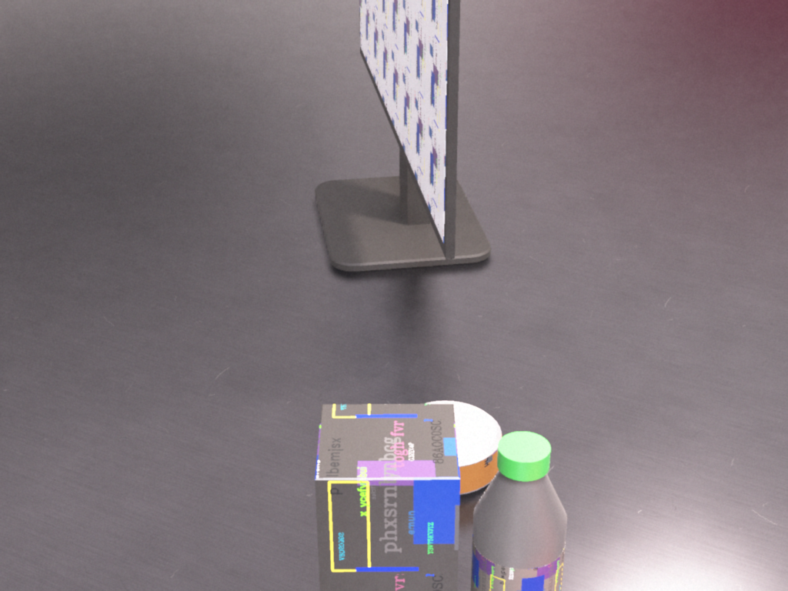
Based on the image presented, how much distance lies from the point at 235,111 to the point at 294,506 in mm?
865

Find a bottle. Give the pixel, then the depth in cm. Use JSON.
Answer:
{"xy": [519, 522], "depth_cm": 68.4}

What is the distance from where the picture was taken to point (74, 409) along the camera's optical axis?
1.013m

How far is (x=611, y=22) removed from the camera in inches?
79.17

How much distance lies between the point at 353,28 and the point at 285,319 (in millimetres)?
968

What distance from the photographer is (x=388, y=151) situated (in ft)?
4.973

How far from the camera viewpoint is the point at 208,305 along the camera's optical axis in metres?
1.170

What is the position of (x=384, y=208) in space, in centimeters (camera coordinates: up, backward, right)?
(9.6, -134.0, -1.1)

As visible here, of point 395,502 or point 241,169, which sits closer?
point 395,502

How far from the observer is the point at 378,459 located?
0.617m

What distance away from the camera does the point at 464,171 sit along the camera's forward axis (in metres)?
1.456

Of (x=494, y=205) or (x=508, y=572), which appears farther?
(x=494, y=205)

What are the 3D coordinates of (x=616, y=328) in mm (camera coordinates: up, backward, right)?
(-31, -1127, 209)

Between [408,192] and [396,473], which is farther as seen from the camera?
[408,192]

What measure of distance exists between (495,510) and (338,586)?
0.351 ft

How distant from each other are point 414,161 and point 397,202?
0.663 ft

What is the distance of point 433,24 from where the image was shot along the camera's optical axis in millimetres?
995

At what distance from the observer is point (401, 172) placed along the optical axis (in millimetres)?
1317
